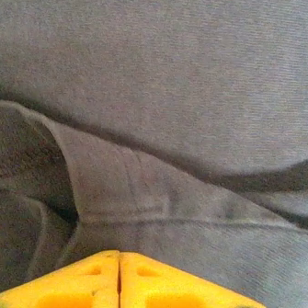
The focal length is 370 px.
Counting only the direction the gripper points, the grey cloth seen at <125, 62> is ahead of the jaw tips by 5.0 cm.
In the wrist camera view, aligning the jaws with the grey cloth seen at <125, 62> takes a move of 0.2 cm right and 4.1 cm up.
